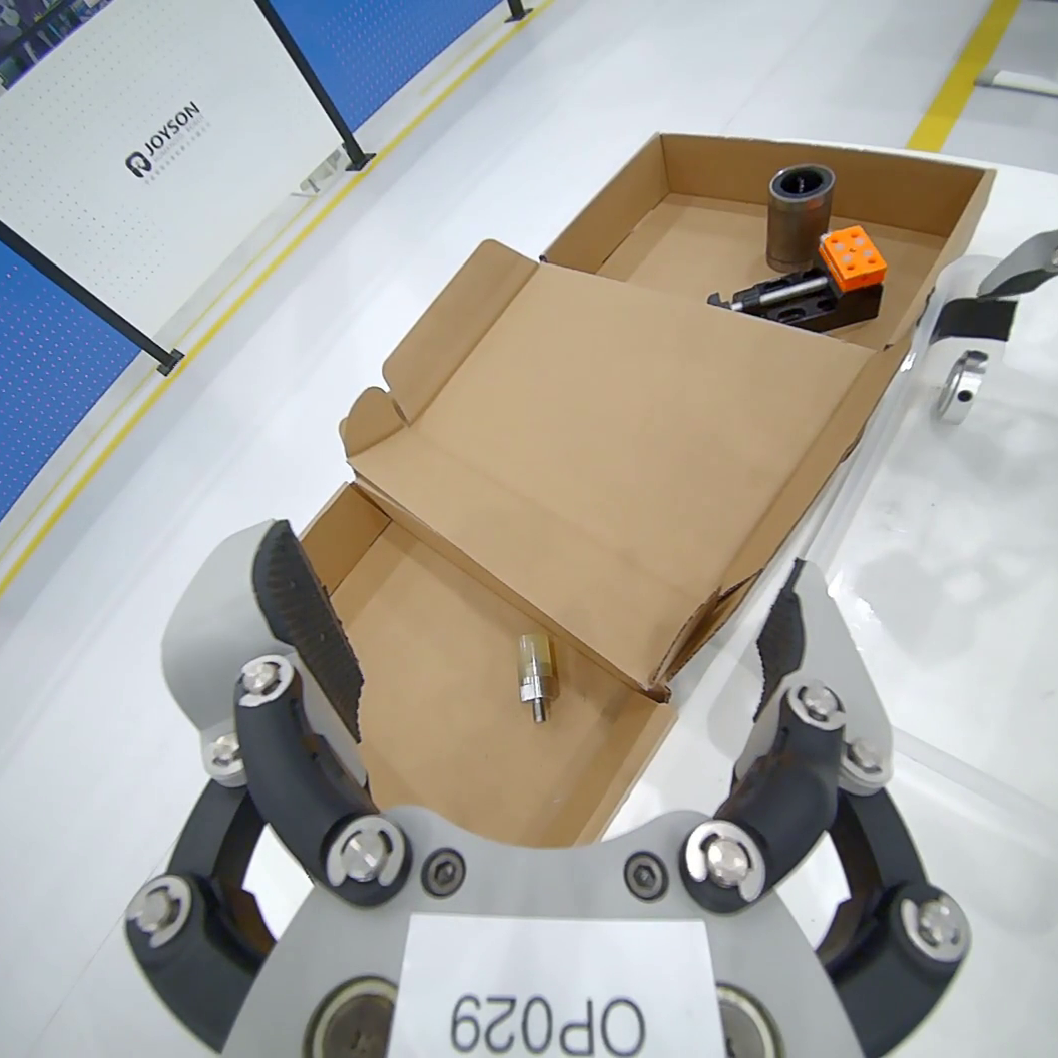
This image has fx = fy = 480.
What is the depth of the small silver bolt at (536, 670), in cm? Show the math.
Real size ≈ 6.1 cm
Opposite edges: (534, 635), (540, 724)
Size in the image = √((540 - 534)² + (724 - 635)²) = 89 px
Distance = focal length · real size / size in the image = 480 · 6.1 / 89 = 32.9 cm
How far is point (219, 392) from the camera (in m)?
1.947
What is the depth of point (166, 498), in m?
1.768
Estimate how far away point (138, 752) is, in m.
1.320
